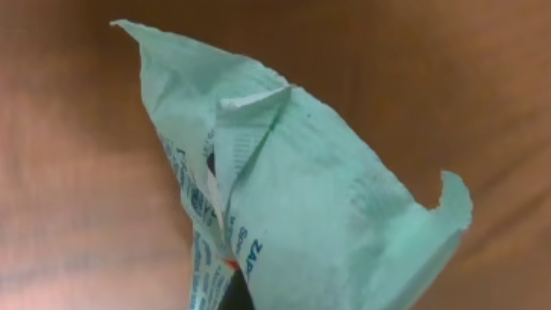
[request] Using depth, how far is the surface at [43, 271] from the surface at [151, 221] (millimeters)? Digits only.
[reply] 40
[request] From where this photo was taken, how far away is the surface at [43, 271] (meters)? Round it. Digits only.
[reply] 0.18
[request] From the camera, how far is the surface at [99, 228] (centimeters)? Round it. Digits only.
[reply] 19
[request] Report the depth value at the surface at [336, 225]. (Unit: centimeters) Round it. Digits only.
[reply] 8
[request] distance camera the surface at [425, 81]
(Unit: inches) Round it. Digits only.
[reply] 9
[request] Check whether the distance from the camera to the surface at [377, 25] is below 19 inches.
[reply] Yes.
